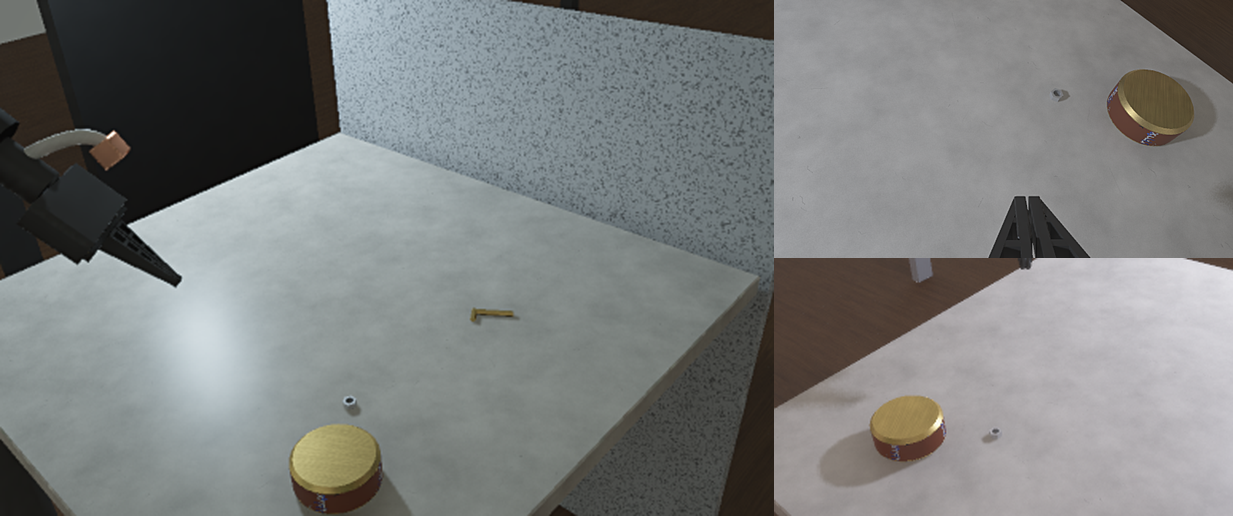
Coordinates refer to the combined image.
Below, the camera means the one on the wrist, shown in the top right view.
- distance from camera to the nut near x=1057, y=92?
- 0.330 m or so.
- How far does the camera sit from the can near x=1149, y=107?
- Maybe 0.297 m.
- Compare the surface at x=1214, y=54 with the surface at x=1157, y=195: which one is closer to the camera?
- The surface at x=1157, y=195 is in front.
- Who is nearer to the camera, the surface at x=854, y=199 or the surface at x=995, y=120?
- Should be the surface at x=854, y=199.
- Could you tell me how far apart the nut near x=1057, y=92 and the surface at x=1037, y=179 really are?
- Just about 0.109 m.
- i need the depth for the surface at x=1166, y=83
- That's 0.317 m.
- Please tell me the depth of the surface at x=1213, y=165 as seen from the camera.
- About 0.315 m from the camera.
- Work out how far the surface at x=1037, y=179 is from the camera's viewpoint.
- Somewhere near 0.277 m.
